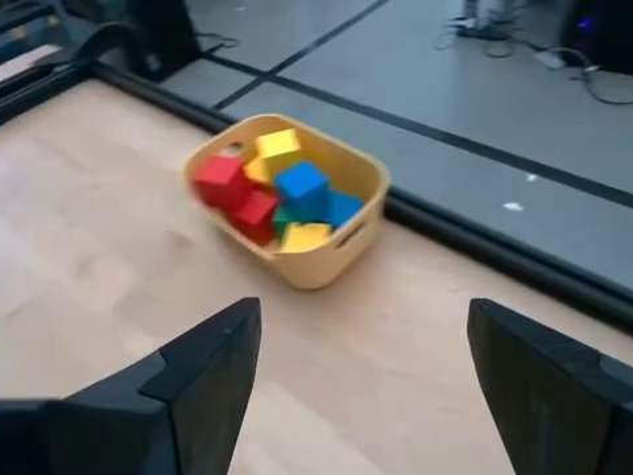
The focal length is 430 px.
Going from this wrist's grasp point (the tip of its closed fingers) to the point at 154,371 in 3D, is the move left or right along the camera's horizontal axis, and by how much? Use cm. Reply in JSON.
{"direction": "left", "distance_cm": 3.8}

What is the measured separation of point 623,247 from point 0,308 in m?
1.470

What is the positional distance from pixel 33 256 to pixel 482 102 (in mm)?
1847

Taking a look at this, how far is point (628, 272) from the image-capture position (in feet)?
3.887

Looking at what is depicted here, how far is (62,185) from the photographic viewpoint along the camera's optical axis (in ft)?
1.468

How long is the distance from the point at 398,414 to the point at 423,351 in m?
0.044

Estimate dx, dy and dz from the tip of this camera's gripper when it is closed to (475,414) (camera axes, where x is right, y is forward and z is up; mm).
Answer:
(80, 137, -84)

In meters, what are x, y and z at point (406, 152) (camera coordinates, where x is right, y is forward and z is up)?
(0.356, 1.683, 0.334)

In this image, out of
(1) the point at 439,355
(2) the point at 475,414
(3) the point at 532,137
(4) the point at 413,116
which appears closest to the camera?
(2) the point at 475,414

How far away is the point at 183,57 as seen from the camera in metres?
2.455

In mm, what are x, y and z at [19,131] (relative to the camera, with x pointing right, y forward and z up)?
(-370, 535, 132)

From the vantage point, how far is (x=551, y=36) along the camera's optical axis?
6.848 feet

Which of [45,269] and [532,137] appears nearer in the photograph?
[45,269]

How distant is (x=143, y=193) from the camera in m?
0.422

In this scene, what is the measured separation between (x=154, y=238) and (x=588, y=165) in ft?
5.217

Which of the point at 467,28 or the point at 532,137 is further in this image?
the point at 467,28

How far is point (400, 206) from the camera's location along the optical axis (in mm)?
339

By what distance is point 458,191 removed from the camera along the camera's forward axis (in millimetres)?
1495

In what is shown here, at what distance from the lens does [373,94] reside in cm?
200.8

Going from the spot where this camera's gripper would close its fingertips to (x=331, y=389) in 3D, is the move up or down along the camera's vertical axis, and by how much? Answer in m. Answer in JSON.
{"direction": "down", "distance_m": 0.076}

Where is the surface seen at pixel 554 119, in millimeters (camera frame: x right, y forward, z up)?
(950, 1687, 470)

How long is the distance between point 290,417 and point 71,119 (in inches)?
18.72

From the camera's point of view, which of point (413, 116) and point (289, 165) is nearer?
point (289, 165)

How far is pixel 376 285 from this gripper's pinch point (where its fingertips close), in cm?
20.8

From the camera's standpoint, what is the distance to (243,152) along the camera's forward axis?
379 mm

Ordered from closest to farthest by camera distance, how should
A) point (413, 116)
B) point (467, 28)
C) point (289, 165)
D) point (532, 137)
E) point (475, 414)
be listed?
point (475, 414), point (289, 165), point (532, 137), point (413, 116), point (467, 28)

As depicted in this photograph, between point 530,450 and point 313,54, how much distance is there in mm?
2529
